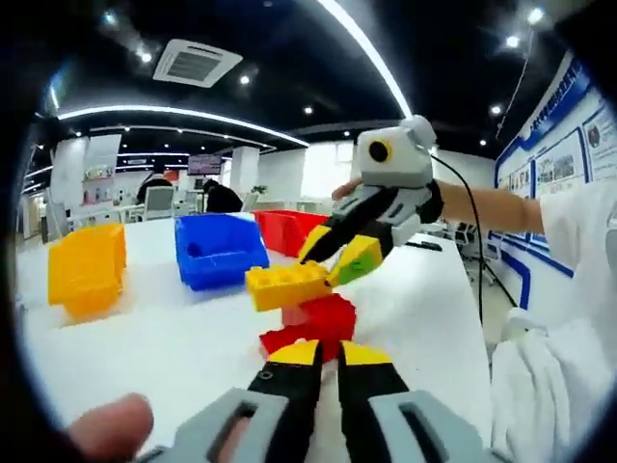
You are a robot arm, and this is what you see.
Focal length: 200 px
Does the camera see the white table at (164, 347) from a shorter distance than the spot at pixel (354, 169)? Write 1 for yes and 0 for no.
1

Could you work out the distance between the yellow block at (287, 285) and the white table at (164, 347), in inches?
4.7

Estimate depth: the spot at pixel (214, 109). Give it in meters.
2.865

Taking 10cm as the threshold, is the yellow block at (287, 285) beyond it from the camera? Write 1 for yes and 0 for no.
1

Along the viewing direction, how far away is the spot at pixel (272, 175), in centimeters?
556.8

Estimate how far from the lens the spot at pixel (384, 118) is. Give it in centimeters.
333.4

